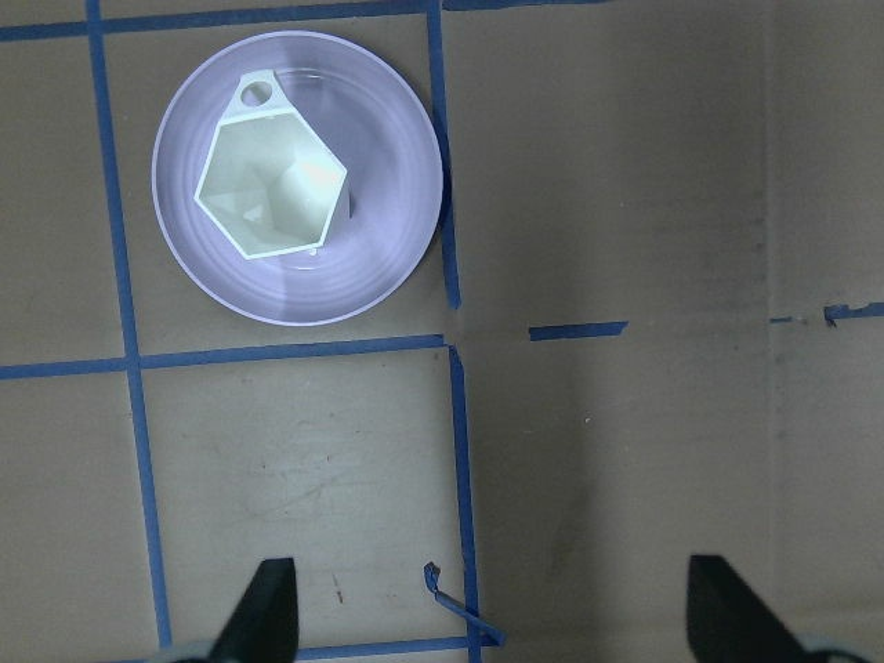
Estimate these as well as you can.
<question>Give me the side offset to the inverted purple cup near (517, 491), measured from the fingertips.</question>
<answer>Not found.</answer>
